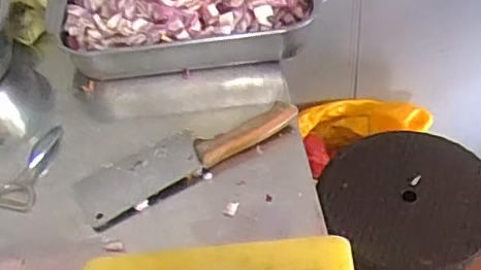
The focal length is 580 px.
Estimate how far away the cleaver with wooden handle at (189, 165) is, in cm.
78.4
